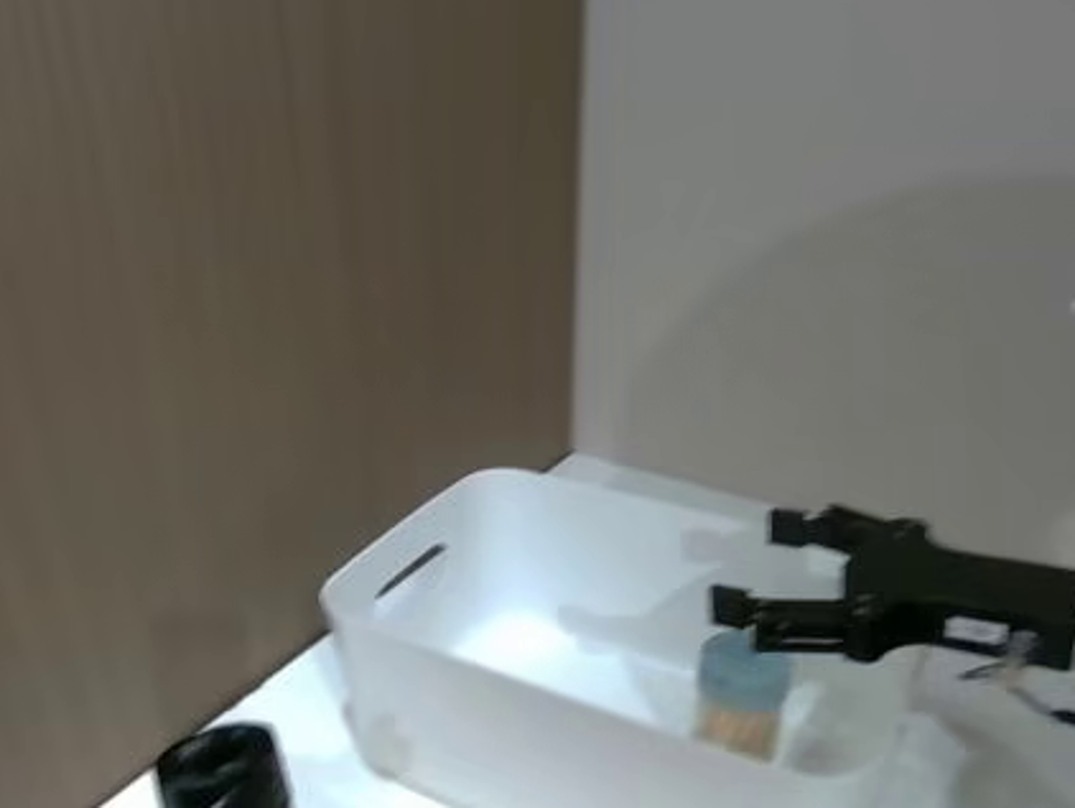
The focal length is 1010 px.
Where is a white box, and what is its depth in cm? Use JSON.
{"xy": [523, 625], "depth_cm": 70.3}
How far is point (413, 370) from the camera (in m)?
0.714
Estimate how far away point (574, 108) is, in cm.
79.4
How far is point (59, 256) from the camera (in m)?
0.463
